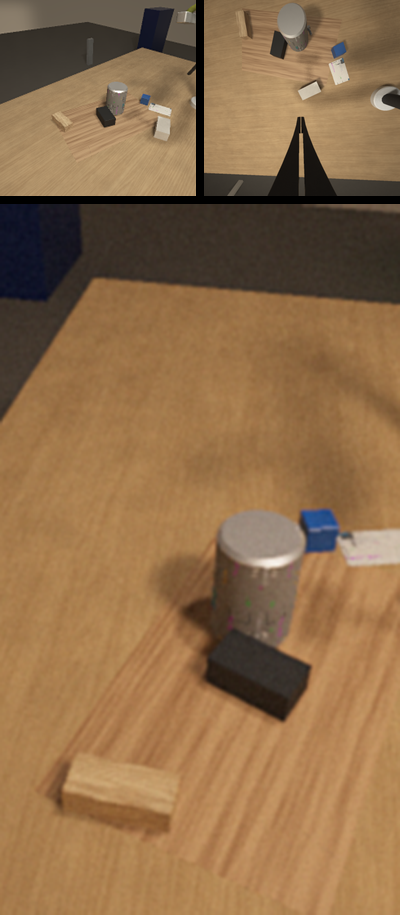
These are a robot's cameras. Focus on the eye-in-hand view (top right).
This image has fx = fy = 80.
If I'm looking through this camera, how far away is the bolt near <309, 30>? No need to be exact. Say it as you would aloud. Twenty-eight centimetres.
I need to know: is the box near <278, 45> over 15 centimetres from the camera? Yes.
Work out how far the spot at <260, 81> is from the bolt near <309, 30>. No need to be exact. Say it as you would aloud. Twenty-seven centimetres.
